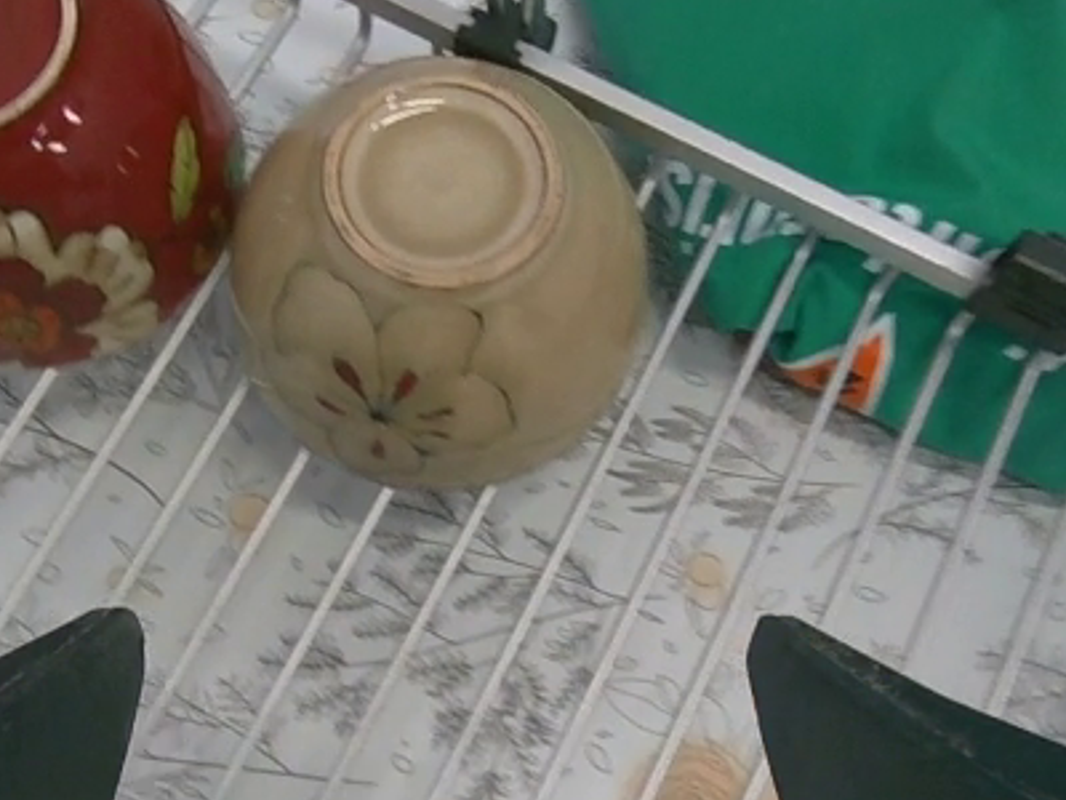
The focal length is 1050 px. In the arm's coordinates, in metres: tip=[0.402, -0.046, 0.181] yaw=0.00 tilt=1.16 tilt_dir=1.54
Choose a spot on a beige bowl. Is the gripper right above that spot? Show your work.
Beige bowl: pixel (441, 249)
Spot straight below the gripper: (404, 728)
Offset right in the picture ≈ 0.002 m
Offset up in the picture ≈ 0.093 m
Picture right, in the arm's axes = (cos(yaw), sin(yaw)) = (cos(0.00), sin(0.00)) = (1.000, 0.000)
Picture up, in the arm's axes = (-sin(yaw), cos(yaw)) = (0.000, 1.000)
Move = offset right × picture right + offset up × picture up = 0.002 × (1.000, 0.000) + 0.093 × (0.000, 1.000) = (0.002, 0.093) m
Target = tip + move = (0.402, -0.046) + (0.002, 0.093) = (0.404, 0.047) m
Distance to move = √(0.002² + 0.093²) = 0.093 m
Lined up (within 0.02 m)? 0.093 ≥ 0.02, so no
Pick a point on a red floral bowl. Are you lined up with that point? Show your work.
Red floral bowl: pixel (14, 150)
Spot straight below the gripper: (404, 728)
Offset right in the picture ≈ -0.090 m
Offset up in the picture ≈ 0.114 m
Picture right, in the arm's axes = (cos(yaw), sin(yaw)) = (cos(0.00), sin(0.00)) = (1.000, 0.000)
Picture up, in the arm's axes = (-sin(yaw), cos(yaw)) = (0.000, 1.000)
Move = offset right × picture right + offset up × picture up = -0.090 × (1.000, 0.000) + 0.114 × (0.000, 1.000) = (-0.090, 0.114) m
Target = tip + move = (0.402, -0.046) + (-0.090, 0.114) = (0.312, 0.068) m
Distance to move = √((-0.090)² + 0.114²) = 0.145 m
Lined up (within 0.02 m)? 0.145 ≥ 0.02, so no
